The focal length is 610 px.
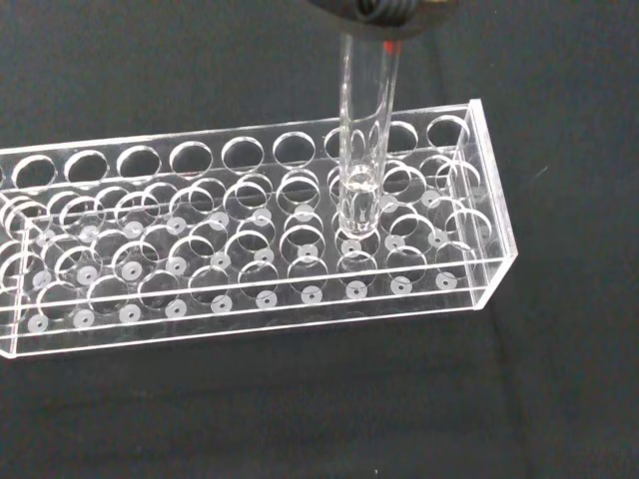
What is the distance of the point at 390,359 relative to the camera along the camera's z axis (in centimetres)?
31.2

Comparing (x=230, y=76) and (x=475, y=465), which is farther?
(x=230, y=76)

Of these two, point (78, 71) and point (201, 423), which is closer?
point (201, 423)

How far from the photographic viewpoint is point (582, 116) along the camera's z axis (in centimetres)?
37.0

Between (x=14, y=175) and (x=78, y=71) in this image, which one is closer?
(x=14, y=175)

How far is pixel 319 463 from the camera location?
29.3cm

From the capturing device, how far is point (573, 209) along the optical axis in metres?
0.34

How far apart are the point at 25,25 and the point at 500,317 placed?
361 mm

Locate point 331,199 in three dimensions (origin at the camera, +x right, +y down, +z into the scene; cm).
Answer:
(0.5, -2.2, 33.0)

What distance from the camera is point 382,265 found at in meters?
0.32

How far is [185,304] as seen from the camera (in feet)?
1.05

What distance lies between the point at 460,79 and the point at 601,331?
173 mm

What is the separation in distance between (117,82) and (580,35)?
299 millimetres

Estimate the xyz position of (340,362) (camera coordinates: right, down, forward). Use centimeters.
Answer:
(1.0, 6.3, 31.3)

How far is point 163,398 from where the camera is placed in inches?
12.14

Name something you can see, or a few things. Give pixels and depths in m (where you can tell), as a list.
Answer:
- test tube (363,150)
- rack (240,235): 0.327 m

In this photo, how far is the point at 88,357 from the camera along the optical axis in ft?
1.04

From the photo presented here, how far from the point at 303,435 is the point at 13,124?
10.30 inches
